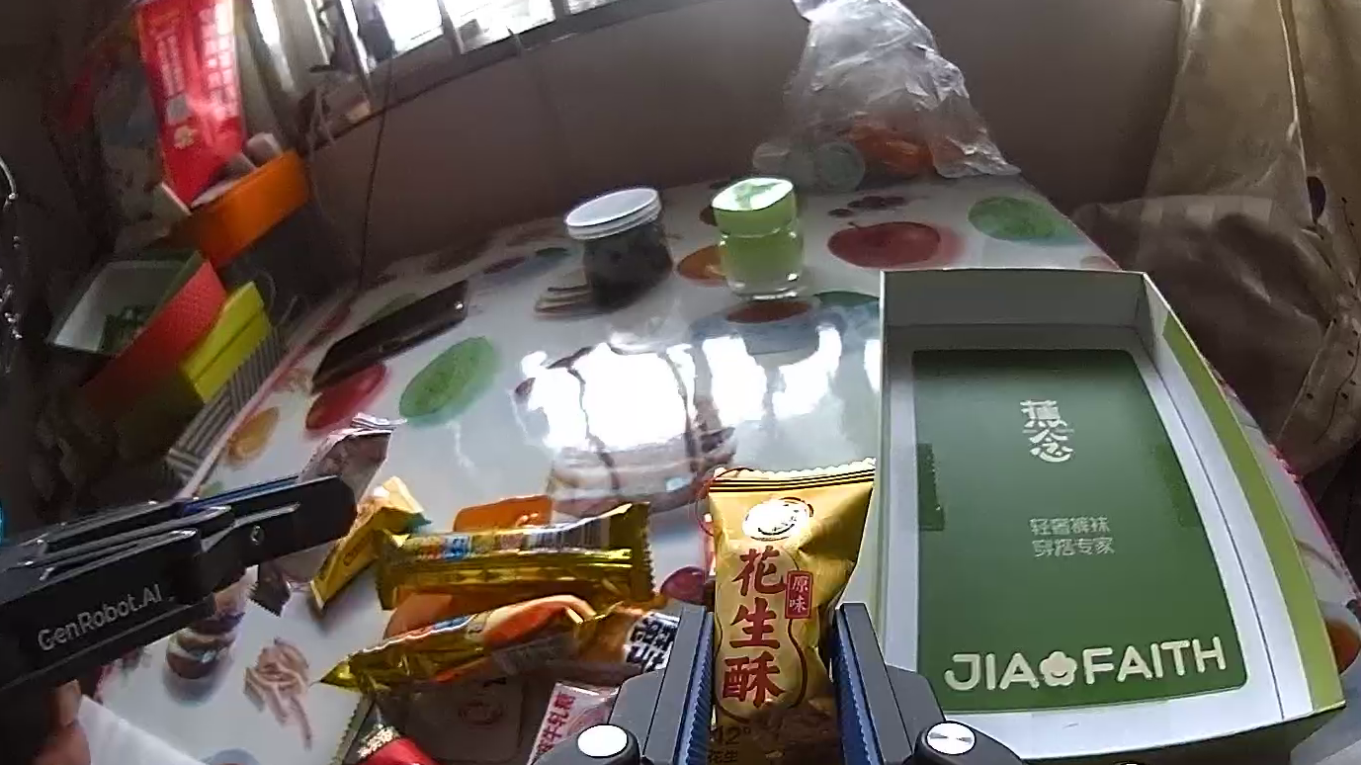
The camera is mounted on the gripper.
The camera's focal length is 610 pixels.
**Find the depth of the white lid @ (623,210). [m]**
0.390 m, roughly.

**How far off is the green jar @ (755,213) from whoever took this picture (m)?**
It's about 0.345 m away.

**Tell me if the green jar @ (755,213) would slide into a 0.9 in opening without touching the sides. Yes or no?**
No.

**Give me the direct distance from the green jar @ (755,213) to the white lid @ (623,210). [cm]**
Around 10.7 cm, point to point.

